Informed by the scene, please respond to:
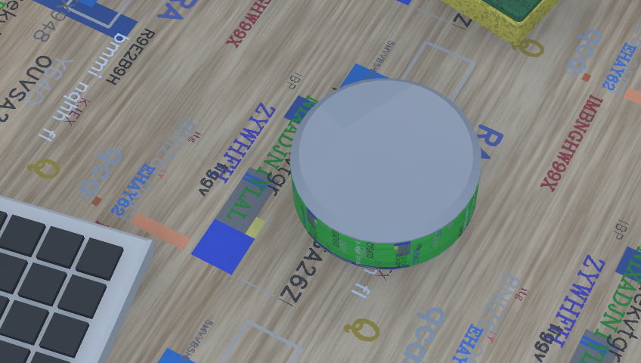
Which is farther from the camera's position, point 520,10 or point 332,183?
point 520,10

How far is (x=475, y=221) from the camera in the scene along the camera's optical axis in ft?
1.964

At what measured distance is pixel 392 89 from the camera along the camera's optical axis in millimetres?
594

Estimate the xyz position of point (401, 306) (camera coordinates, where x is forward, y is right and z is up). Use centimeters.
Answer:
(57.9, 3.6, -5.5)

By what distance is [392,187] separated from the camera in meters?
0.569

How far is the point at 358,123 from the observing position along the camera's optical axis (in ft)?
1.921

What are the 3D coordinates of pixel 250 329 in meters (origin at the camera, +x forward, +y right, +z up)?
(0.576, -0.031, -0.065)

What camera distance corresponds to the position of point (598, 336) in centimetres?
56.9

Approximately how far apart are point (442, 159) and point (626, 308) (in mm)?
104

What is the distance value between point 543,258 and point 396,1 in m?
0.158

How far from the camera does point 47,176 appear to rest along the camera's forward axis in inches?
24.30

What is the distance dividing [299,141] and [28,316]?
0.140 meters

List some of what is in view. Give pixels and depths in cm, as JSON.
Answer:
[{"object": "can", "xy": [385, 173], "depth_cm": 57.2}]

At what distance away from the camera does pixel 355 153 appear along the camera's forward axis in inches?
22.75

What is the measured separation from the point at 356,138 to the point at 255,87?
0.079 metres

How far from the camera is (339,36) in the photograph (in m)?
0.653

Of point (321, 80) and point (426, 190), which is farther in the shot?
point (321, 80)

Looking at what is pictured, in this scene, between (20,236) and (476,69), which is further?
(476,69)
